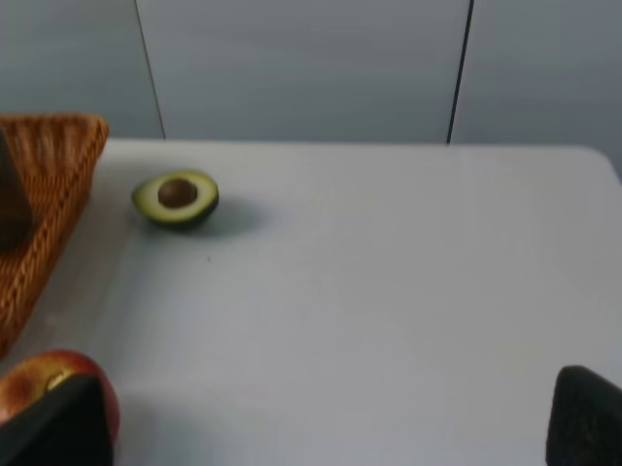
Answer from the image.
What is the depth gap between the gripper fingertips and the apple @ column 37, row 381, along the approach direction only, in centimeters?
22
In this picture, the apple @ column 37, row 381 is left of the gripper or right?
left
